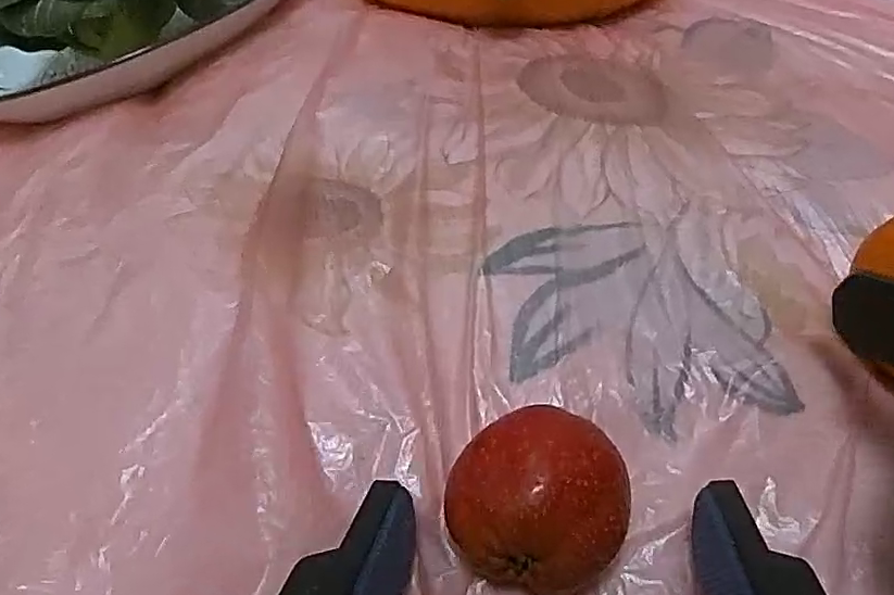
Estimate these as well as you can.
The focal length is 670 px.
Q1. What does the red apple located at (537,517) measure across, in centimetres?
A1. Approximately 3.3 centimetres

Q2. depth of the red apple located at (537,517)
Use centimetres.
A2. Approximately 10.5 centimetres

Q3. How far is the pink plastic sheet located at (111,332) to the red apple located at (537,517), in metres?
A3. Approximately 0.110 metres

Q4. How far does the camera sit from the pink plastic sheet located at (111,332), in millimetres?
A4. Approximately 134 millimetres

